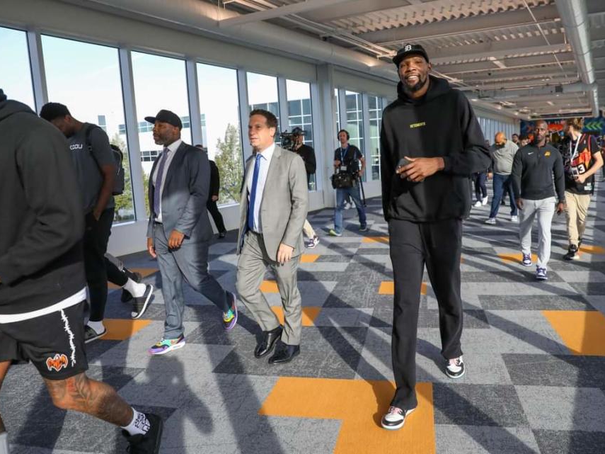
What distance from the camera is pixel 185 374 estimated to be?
3.42 m

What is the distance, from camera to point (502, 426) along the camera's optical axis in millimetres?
2523

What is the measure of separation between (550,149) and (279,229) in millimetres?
3935

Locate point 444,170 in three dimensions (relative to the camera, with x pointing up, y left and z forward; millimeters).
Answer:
(292, -735, 2486)

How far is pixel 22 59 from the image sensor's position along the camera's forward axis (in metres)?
7.19

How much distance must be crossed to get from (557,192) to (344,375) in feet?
12.9

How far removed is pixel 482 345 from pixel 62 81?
7304mm

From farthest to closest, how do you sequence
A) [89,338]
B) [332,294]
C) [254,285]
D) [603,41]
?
[603,41] → [332,294] → [89,338] → [254,285]

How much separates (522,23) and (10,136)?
419 inches

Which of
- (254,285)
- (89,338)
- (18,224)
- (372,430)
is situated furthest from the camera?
(89,338)

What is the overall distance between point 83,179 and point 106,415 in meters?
2.46

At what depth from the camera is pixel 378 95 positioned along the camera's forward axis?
1736 centimetres

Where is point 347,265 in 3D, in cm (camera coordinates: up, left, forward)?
(-52, -62, 663)

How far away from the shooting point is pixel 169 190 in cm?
365

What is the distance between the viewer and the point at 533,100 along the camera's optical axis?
84.7ft

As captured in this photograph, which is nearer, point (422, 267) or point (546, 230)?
point (422, 267)

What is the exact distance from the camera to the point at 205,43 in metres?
10.1

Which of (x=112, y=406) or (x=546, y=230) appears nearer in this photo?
(x=112, y=406)

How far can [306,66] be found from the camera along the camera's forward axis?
534 inches

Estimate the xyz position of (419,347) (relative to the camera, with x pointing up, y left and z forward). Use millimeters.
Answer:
(-913, -893, 3660)

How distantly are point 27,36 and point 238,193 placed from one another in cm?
544

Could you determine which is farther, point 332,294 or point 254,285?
point 332,294

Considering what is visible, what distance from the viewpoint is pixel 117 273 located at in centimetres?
490
